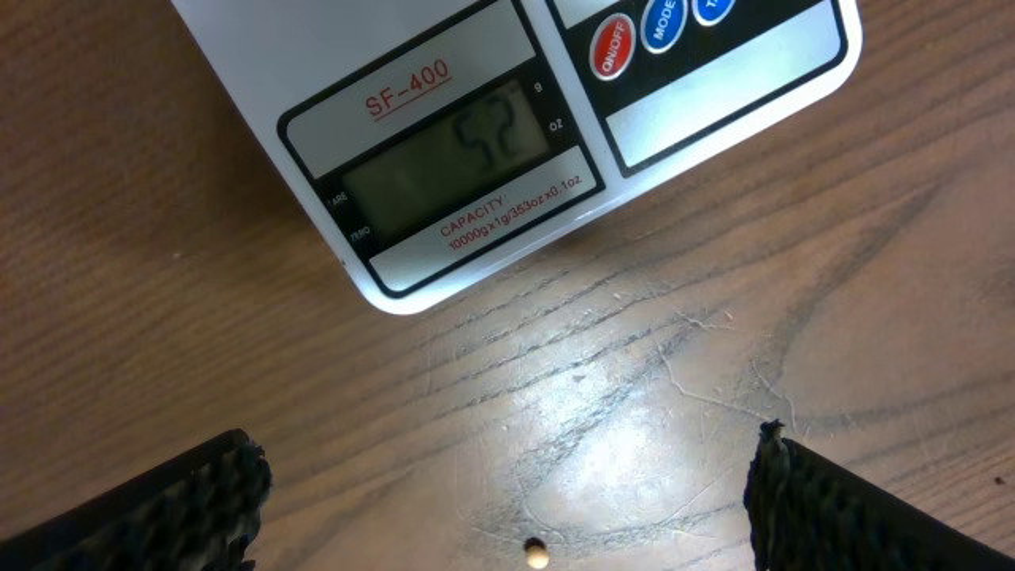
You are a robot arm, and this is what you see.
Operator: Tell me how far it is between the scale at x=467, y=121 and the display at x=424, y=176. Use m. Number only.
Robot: 0.018
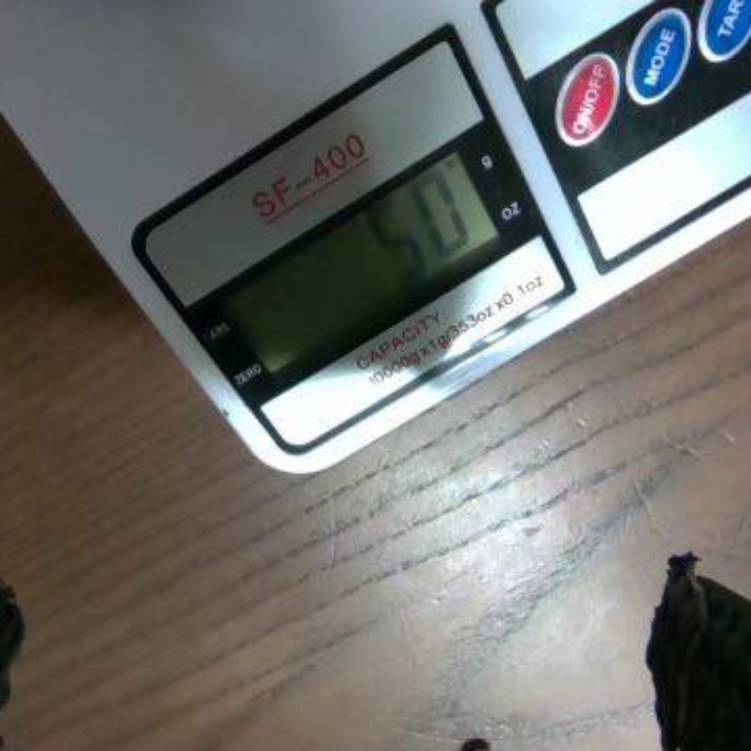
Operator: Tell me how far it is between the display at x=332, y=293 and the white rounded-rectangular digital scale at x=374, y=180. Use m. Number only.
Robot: 0.022
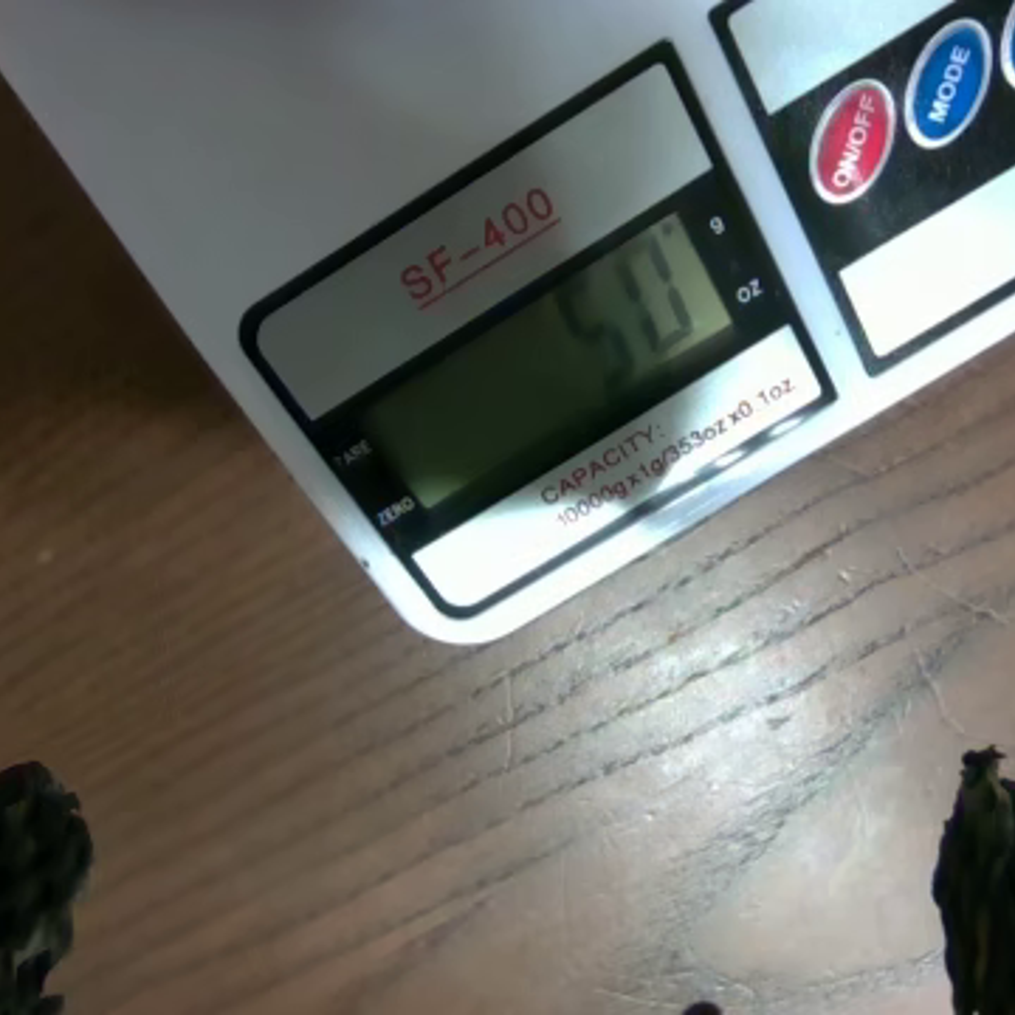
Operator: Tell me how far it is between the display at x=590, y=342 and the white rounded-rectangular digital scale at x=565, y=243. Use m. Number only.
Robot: 0.014
